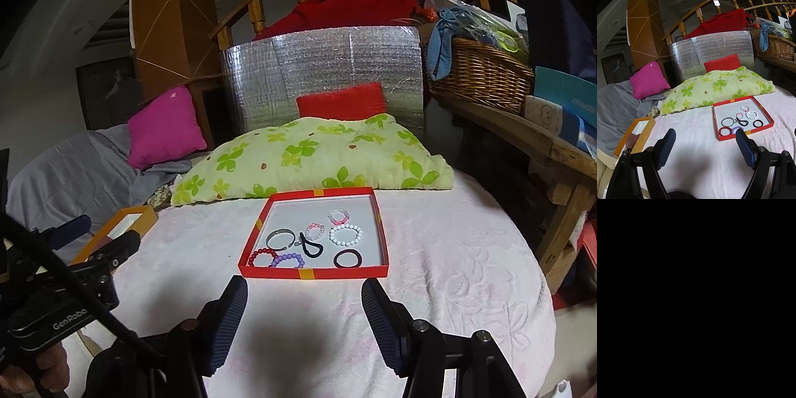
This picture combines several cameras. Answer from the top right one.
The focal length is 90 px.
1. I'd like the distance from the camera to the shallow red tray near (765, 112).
It's about 14.8in away.
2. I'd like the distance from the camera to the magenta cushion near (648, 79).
It's about 32.7in away.
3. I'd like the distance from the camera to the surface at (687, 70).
It's about 45.8in away.
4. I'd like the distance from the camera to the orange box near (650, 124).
It's about 22.1in away.
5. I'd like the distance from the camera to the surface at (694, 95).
It's about 24.8in away.
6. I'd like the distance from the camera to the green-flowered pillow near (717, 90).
It's about 23.7in away.
